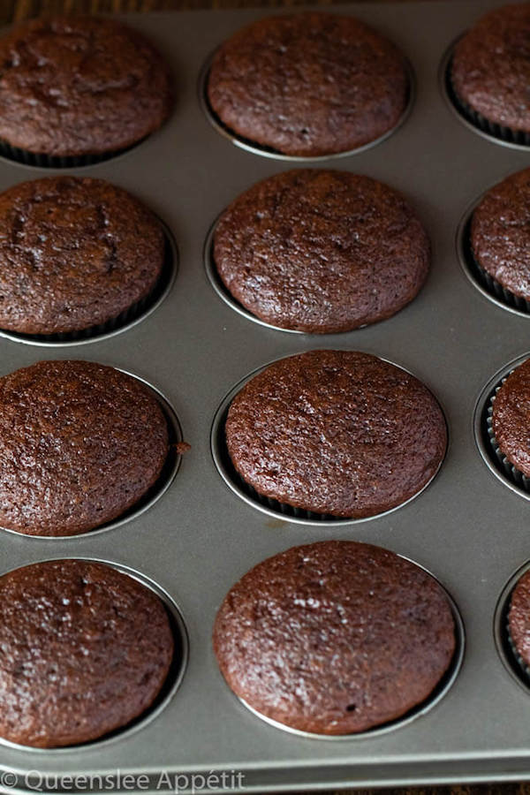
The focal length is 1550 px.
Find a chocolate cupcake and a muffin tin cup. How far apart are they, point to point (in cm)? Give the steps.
Chocolate cupcake: at (335, 638), depth ≈ 41.7 cm
Muffin tin cup: at (270, 502), depth ≈ 45.8 cm
Gap in the image plane ≈ 3.8 cm
Depth gap = 45.8 - 41.7 = 4.1 cm
Total distance = √(gap in the image plane² + depth gap²) = √(3.8² + 4.1²) = 5.6 cm
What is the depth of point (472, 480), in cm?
45.6
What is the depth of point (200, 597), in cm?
43.6
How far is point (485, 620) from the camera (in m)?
0.429
